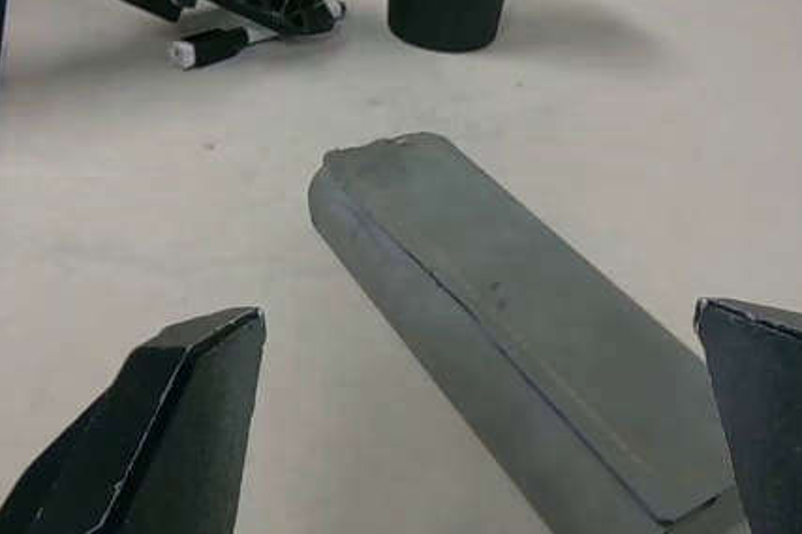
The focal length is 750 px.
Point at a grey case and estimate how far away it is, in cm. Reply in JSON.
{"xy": [586, 401], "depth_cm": 17.2}
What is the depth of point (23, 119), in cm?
29.7
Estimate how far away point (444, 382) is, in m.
0.202
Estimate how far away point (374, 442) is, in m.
0.190
